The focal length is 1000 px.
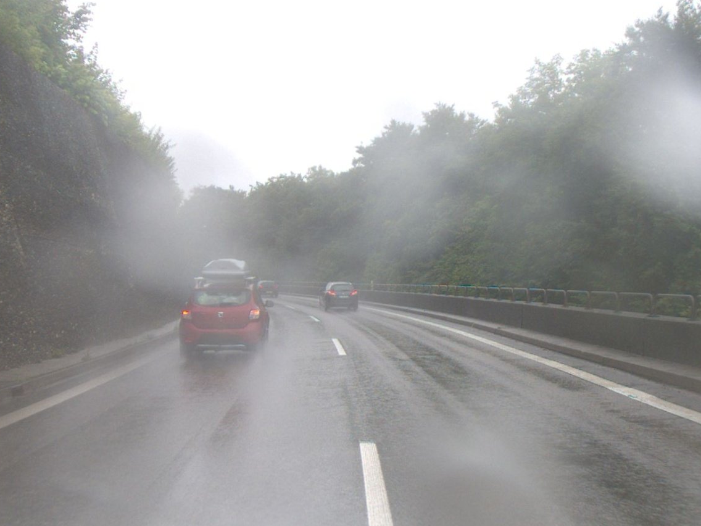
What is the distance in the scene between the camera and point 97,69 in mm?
32940

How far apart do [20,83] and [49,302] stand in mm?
5164

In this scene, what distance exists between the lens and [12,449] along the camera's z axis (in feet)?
29.7

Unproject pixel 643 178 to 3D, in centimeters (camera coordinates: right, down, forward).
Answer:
(1000, -275, 3420)

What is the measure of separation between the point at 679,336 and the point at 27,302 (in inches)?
450

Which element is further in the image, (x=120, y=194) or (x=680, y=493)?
(x=120, y=194)

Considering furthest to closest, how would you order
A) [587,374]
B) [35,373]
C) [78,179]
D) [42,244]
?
[78,179] > [42,244] > [587,374] > [35,373]

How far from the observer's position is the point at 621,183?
3817 centimetres

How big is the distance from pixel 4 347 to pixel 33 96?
28.0 feet

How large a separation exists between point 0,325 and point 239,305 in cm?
453

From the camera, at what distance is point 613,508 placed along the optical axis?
682cm

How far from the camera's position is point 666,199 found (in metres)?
33.5

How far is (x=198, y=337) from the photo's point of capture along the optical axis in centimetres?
1866

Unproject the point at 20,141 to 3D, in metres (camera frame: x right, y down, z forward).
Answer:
(-6.68, -2.35, 20.07)

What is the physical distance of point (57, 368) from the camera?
16742 mm

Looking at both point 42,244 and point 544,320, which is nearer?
point 42,244

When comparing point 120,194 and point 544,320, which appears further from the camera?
point 120,194

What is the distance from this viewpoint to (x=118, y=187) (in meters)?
30.5

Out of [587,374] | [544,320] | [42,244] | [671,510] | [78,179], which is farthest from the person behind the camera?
[544,320]

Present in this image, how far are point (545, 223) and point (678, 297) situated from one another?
52.9 feet

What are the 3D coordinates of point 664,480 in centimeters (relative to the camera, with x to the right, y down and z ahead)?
(245, 161, 777)

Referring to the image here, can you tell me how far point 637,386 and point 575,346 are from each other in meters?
6.38

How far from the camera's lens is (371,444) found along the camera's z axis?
375 inches
